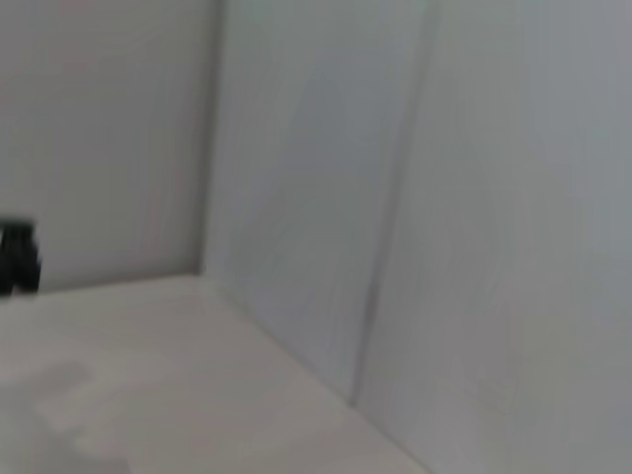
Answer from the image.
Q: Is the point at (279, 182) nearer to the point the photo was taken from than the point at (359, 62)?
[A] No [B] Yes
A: A
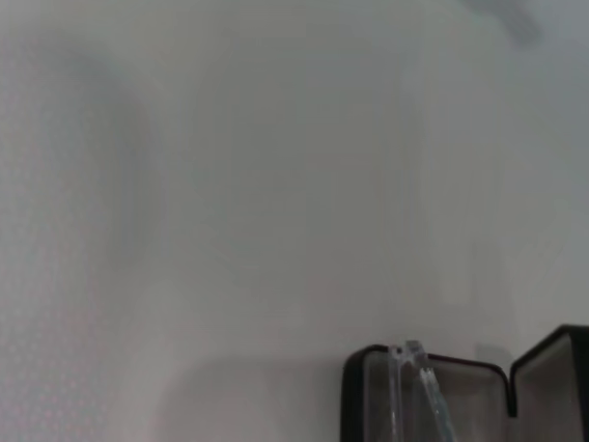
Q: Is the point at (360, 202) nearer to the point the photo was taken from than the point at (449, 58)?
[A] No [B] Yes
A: B
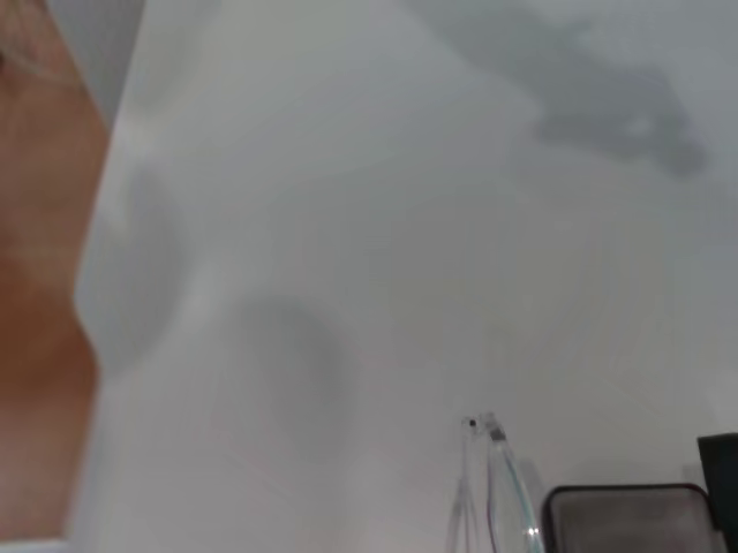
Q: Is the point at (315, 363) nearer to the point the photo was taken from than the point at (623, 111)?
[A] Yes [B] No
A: A
